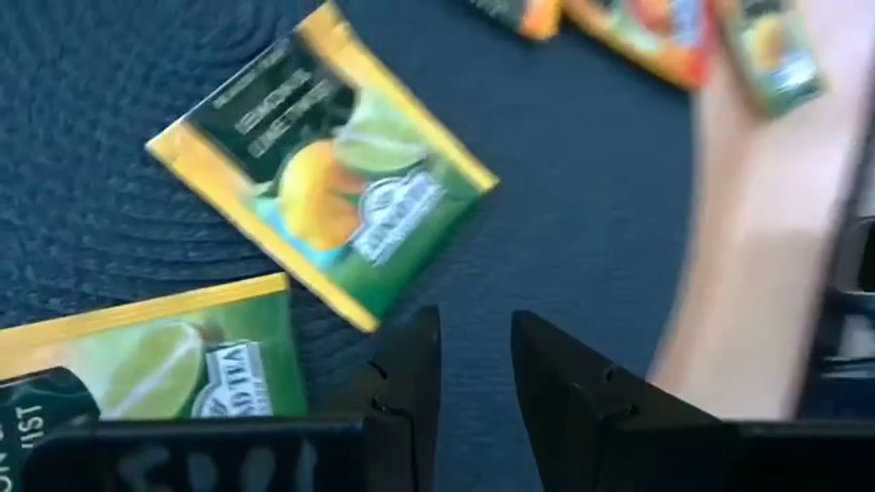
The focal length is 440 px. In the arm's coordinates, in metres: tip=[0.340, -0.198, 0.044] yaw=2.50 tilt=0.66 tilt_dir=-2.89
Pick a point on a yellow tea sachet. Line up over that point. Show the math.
Yellow tea sachet: at (654, 29)
Spot straight below the gripper: (425, 325)
Offset right in the picture: about 0.102 m
Offset up in the picture: about 0.126 m
Picture right, in the arm's axes = (cos(yaw), sin(yaw)) = (cos(2.50), sin(2.50)) = (-0.801, 0.598)
Picture up, in the arm's axes = (-sin(yaw), cos(yaw)) = (-0.598, -0.801)
Move = offset right * picture right + offset up * picture up = 0.102 * (-0.801, 0.598) + 0.126 * (-0.598, -0.801) = (-0.157, -0.040) m
Target = tip + move = (0.340, -0.198) + (-0.157, -0.040) = (0.183, -0.238) m
Distance to move = sqrt((-0.157)^2 + (-0.040)^2) = 0.162 m
Lined up before moving (within 0.02 m)? 0.162 >= 0.02, so no
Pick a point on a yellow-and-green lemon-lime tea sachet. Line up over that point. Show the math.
Yellow-and-green lemon-lime tea sachet: at (311, 149)
Spot straight below the gripper: (425, 325)
Offset right in the picture: about -0.038 m
Offset up in the picture: about 0.052 m
Picture right, in the arm's axes = (cos(yaw), sin(yaw)) = (cos(2.50), sin(2.50)) = (-0.801, 0.598)
Picture up, in the arm's axes = (-sin(yaw), cos(yaw)) = (-0.598, -0.801)
Move = offset right * picture right + offset up * picture up = -0.038 * (-0.801, 0.598) + 0.052 * (-0.598, -0.801) = (-0.001, -0.064) m
Target = tip + move = (0.340, -0.198) + (-0.001, -0.064) = (0.339, -0.262) m
Distance to move = sqrt((-0.001)^2 + (-0.064)^2) = 0.064 m
Lined up before moving (within 0.02 m)? 0.064 >= 0.02, so no
